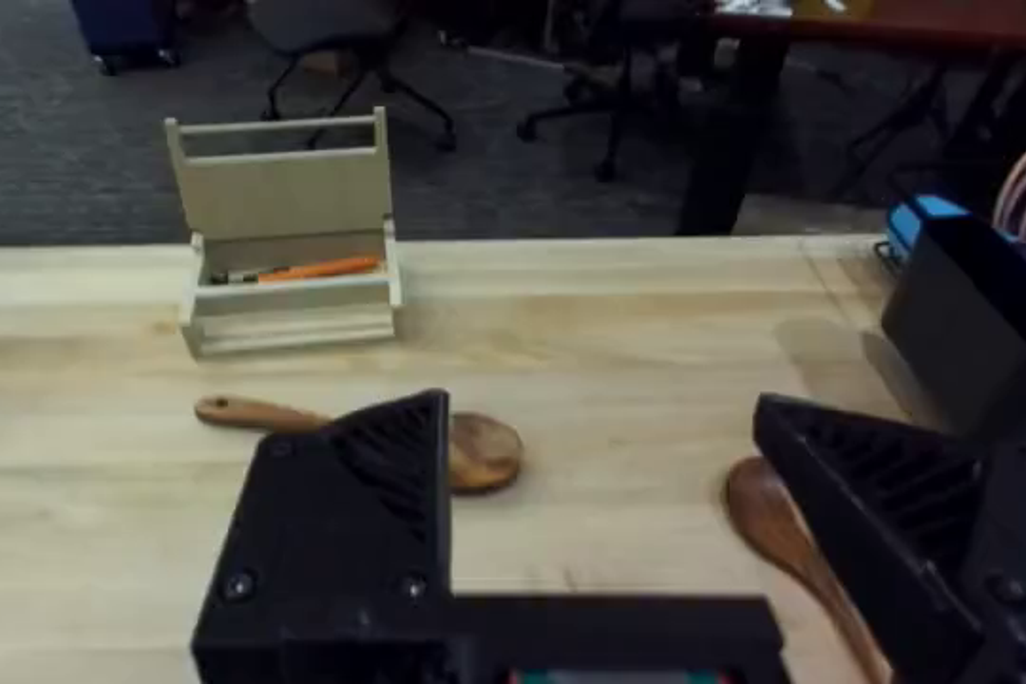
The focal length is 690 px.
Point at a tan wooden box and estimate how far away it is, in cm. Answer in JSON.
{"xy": [285, 208], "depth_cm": 64.8}
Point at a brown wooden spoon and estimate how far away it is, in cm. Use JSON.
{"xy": [483, 439], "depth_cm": 49.3}
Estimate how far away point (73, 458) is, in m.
0.513
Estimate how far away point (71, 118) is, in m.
2.558
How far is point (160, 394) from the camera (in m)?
0.556
